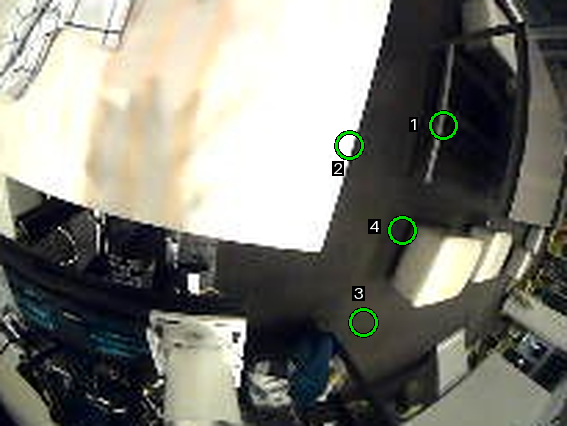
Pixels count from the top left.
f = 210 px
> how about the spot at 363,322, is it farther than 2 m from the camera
no
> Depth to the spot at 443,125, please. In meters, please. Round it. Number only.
0.99
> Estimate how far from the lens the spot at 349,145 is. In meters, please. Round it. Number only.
0.29
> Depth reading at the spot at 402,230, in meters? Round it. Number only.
1.17
